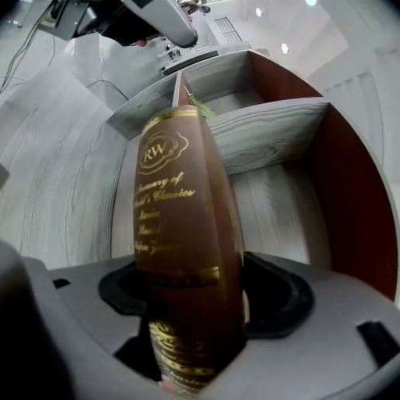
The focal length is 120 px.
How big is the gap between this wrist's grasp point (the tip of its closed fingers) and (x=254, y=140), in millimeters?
160

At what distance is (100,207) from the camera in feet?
1.011

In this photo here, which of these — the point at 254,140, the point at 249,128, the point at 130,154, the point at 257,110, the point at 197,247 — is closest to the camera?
the point at 197,247

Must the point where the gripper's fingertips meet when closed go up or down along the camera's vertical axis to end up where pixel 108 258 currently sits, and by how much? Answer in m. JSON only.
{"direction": "down", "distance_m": 0.131}

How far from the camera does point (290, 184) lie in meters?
0.190

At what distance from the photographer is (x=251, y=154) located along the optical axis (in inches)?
6.85

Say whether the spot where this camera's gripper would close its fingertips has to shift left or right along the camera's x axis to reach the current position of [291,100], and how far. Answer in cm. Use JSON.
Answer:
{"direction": "right", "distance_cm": 10.9}

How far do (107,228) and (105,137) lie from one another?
1.081 feet

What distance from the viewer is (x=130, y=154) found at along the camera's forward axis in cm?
40.8

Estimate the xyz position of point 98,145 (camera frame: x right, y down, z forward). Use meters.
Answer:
(-0.353, -0.187, 0.313)

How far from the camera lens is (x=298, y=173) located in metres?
0.187

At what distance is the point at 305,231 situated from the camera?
16.0cm

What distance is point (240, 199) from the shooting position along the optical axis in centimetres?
22.1

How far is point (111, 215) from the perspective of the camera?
0.339 m

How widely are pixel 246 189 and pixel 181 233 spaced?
18.6 cm

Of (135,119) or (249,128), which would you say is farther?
(135,119)

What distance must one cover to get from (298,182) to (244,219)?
0.130m

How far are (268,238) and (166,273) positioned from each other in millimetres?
183

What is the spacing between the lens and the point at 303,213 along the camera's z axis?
16.8 cm

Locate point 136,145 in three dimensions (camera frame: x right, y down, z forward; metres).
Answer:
(-0.255, -0.217, 0.411)

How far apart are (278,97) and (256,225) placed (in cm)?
28.4

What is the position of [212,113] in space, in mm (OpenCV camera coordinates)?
(31, -215, 252)

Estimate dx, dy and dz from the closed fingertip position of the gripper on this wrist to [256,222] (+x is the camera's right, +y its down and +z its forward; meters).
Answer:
(0.106, -0.008, 0.091)

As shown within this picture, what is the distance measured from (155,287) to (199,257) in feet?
0.136

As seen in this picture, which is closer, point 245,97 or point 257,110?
point 257,110

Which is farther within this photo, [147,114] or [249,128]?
[147,114]

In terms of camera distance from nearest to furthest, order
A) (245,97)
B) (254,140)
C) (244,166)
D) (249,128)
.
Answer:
(249,128)
(254,140)
(244,166)
(245,97)
